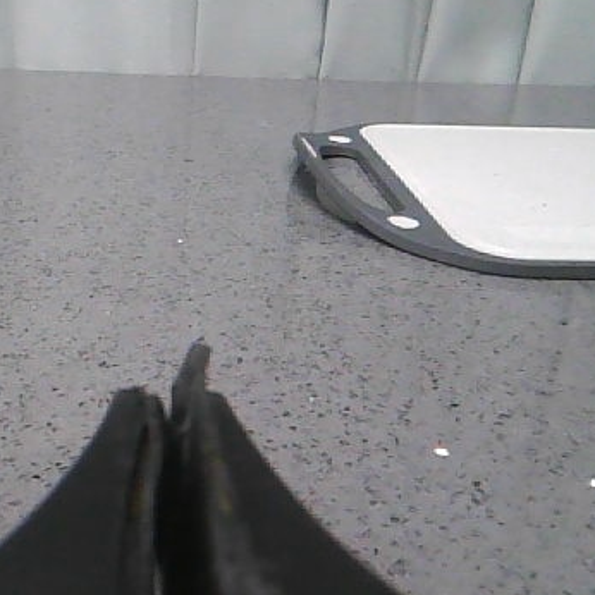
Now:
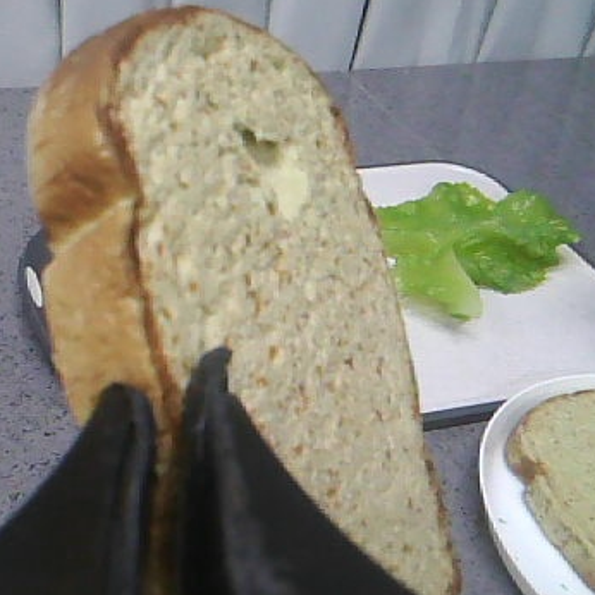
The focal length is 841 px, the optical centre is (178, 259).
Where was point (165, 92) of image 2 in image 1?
out of view
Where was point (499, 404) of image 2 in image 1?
out of view
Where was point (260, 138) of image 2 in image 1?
out of view
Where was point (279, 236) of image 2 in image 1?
out of view
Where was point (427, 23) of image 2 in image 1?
out of view
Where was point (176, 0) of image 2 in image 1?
[437, 3]
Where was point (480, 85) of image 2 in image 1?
out of view
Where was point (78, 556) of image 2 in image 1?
on the gripper
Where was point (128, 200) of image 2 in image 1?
out of view
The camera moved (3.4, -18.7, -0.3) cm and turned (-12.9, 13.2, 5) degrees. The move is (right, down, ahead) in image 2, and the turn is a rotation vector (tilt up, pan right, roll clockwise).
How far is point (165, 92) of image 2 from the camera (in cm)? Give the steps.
Same point in image 1: out of view, so can't triangulate
Depth by eye ≈ 12.9 cm
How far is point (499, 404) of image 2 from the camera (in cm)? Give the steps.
Same point in image 1: out of view, so can't triangulate
Depth by eye ≈ 43.5 cm
